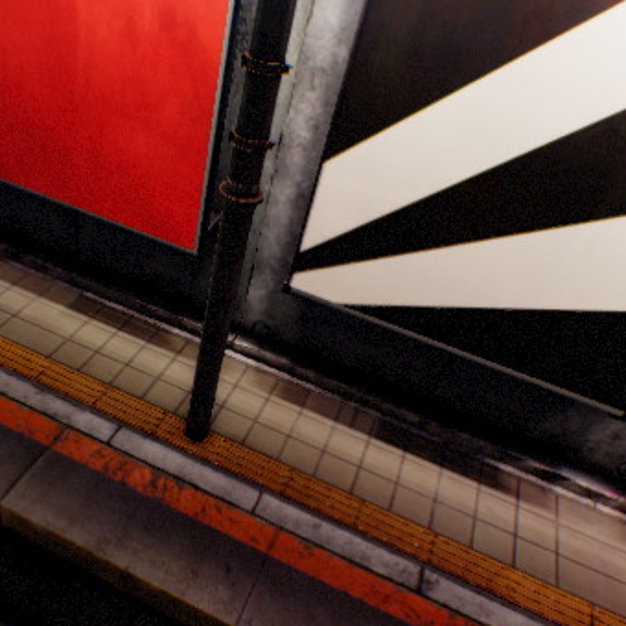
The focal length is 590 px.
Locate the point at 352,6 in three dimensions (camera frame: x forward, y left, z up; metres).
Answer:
(4.40, -0.24, 2.14)

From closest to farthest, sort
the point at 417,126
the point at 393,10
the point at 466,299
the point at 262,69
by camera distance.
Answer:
the point at 262,69 → the point at 393,10 → the point at 417,126 → the point at 466,299

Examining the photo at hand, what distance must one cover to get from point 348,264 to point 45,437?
9.55 ft

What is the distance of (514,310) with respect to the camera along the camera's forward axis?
14.7 ft

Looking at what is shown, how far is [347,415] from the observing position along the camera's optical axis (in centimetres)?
586

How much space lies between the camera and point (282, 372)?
6114 mm

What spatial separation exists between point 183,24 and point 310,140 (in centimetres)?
135

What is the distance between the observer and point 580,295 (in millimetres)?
4302

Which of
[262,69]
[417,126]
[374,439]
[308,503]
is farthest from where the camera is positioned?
[374,439]

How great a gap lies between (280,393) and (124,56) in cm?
329

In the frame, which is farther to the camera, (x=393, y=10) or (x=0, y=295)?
(x=0, y=295)

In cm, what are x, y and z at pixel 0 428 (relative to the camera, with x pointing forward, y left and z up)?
(463, 267, -99)

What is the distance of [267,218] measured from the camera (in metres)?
5.42

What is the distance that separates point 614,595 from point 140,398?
4259 mm

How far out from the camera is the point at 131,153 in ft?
15.4

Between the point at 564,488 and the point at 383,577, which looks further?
the point at 564,488

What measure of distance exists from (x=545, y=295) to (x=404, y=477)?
206cm

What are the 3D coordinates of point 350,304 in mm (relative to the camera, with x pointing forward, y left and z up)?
(4838, -269, 50)

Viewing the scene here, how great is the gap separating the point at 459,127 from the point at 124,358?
363 centimetres

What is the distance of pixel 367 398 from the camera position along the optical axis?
5.96 m

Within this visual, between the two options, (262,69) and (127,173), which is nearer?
(262,69)

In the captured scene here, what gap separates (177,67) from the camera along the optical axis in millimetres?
4234

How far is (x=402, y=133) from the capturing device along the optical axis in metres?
4.07
